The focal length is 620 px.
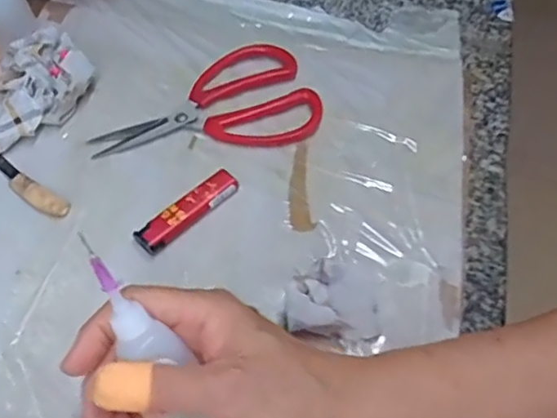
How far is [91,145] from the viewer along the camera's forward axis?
44.9 cm

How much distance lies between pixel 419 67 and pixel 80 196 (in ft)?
0.938

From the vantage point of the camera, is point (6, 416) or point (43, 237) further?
point (43, 237)

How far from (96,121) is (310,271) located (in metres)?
0.211

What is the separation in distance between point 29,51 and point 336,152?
241 mm

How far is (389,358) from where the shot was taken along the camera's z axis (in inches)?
12.15

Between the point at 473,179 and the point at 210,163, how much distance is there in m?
0.191

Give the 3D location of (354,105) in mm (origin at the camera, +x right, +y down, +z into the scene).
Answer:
(58, -80, 477)

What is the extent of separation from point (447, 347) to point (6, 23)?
393mm

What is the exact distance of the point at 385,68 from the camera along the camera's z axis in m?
0.508

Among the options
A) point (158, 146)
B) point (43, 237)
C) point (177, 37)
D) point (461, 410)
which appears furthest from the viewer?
point (177, 37)

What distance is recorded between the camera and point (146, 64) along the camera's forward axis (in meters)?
0.496

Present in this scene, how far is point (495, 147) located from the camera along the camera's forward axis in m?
0.471

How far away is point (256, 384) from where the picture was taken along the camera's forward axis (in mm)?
277

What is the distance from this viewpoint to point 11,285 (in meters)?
0.388

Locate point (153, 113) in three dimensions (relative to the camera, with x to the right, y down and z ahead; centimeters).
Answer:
(-9.3, -7.1, 46.5)

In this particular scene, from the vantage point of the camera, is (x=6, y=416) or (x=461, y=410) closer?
(x=461, y=410)

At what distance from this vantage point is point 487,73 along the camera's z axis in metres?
0.516

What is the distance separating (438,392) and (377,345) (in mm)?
71

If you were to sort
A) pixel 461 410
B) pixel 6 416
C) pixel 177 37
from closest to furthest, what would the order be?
pixel 461 410 < pixel 6 416 < pixel 177 37

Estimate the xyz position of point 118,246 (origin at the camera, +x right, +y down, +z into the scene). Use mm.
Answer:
(-102, 24, 401)

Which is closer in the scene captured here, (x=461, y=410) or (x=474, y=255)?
(x=461, y=410)

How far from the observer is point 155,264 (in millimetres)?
394
